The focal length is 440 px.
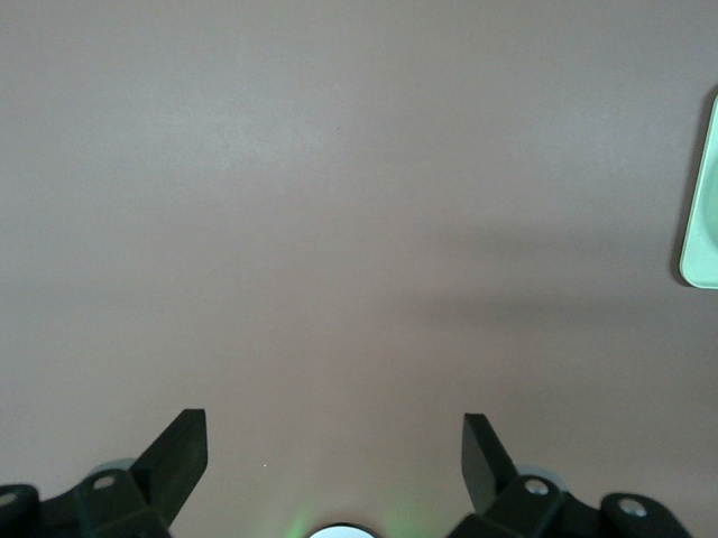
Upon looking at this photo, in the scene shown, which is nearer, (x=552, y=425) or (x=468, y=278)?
(x=468, y=278)

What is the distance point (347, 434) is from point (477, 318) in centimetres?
26.1

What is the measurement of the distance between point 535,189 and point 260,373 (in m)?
0.463

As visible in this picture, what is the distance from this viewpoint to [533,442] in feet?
2.126

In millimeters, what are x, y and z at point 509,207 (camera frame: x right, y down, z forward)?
(196, -88, 577)

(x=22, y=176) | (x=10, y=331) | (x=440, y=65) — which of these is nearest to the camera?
(x=440, y=65)

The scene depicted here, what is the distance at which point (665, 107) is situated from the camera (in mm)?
543

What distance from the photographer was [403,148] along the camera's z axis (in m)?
0.565

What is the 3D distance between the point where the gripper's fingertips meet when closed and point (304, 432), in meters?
0.530

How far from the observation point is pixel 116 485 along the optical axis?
0.103 metres

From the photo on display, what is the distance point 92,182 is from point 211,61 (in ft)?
0.760

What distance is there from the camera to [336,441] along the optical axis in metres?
0.659

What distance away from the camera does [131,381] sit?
65.0 cm

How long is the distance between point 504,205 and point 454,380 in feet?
0.845

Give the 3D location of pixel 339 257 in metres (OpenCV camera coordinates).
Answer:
(-0.032, -0.023, 0.598)

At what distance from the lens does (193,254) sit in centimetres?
60.5

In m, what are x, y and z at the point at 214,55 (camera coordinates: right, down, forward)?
(-0.188, -0.278, 0.549)

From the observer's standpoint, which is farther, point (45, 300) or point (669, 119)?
point (45, 300)

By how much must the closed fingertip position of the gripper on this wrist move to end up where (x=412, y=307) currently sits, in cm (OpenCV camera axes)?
(8.0, -1.5, 44.6)

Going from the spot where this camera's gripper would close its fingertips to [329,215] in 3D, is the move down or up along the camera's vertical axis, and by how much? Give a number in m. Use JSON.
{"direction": "up", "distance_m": 0.141}

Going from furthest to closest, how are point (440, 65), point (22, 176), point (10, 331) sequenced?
point (10, 331) → point (22, 176) → point (440, 65)

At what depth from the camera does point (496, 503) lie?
10.1 cm

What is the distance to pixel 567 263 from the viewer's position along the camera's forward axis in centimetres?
59.0

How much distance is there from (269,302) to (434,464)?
0.352 metres

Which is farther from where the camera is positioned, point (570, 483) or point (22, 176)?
point (570, 483)

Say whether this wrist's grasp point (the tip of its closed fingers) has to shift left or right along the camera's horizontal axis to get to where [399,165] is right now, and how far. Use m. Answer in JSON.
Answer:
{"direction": "right", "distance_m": 0.059}

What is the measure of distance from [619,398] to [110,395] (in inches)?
29.87
